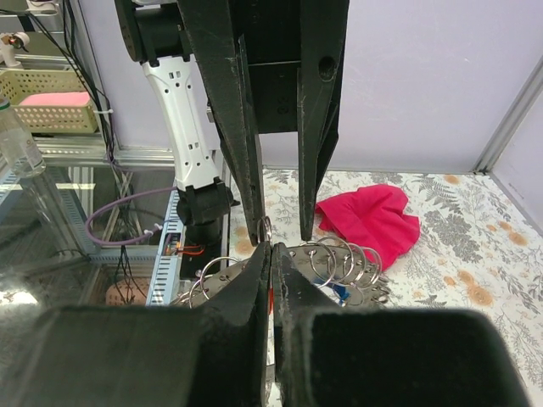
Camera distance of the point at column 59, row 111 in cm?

83.2 centimetres

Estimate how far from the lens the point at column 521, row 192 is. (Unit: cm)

84.7 centimetres

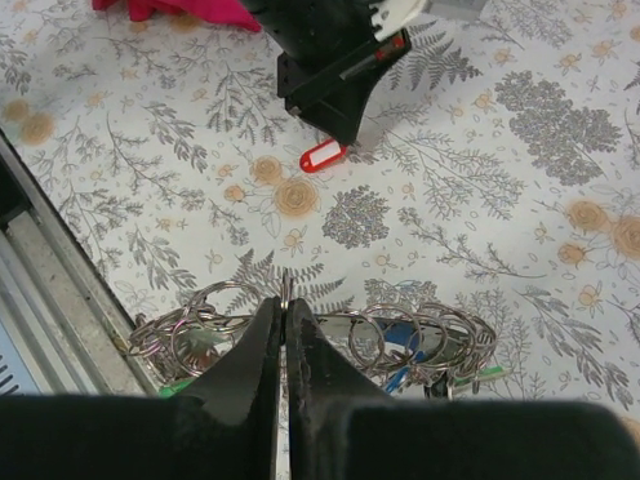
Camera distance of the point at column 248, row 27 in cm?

54.0 centimetres

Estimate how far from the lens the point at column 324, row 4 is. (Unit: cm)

32.7 centimetres

